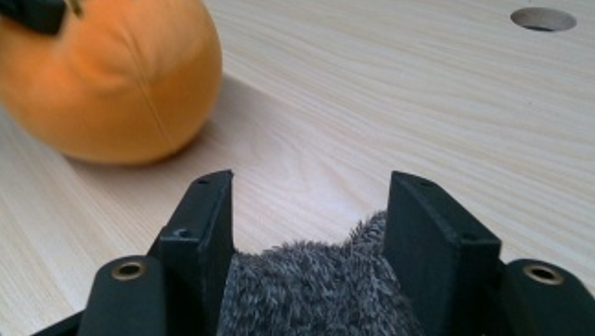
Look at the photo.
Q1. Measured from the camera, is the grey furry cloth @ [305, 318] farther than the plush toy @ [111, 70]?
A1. No

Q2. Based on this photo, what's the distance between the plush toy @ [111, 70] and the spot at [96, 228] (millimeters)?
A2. 89

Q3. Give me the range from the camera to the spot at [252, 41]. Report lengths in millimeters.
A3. 367

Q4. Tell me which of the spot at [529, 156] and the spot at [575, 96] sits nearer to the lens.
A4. spot at [529, 156]

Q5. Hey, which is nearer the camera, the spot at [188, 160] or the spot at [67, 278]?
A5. spot at [67, 278]

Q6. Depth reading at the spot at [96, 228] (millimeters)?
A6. 216

